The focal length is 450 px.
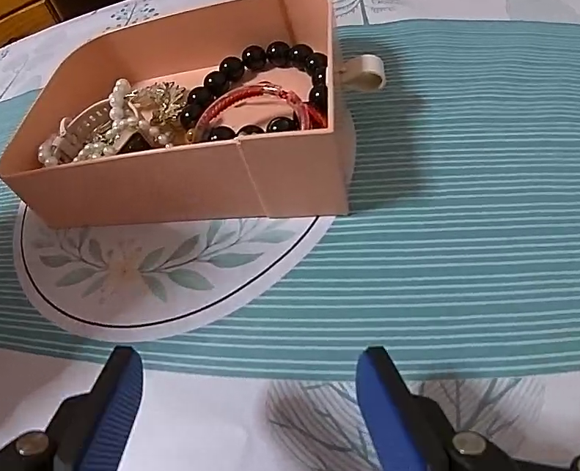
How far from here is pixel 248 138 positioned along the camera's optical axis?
16.0cm

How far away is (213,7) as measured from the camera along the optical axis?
241 mm

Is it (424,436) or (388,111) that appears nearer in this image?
(424,436)

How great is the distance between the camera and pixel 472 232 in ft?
0.574

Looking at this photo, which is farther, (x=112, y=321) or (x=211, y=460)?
(x=112, y=321)

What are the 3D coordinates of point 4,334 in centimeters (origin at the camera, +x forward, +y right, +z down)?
(19.3, -14.5, 5.1)

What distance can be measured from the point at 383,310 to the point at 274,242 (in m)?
0.056

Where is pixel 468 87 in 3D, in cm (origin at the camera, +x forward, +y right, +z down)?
(22.3, 9.9, -8.0)

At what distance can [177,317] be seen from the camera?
0.591 feet

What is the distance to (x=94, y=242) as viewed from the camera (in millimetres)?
215

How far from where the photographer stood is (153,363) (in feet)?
0.557

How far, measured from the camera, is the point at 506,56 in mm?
233

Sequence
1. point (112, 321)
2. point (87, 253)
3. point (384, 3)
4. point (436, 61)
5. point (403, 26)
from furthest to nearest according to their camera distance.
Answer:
point (384, 3), point (403, 26), point (436, 61), point (87, 253), point (112, 321)

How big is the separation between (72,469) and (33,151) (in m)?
0.210

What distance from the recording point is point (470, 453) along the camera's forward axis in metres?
0.075

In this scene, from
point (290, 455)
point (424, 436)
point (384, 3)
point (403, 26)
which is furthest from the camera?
point (384, 3)

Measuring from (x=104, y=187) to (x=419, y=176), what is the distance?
0.143 metres

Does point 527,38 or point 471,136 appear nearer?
point 471,136

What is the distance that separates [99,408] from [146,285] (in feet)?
0.362

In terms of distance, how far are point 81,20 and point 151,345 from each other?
395 mm

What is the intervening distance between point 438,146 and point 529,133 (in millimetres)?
50

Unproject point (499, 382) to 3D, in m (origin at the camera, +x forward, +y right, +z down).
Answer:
(0.140, 0.075, 0.051)

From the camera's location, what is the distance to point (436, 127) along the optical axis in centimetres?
21.1
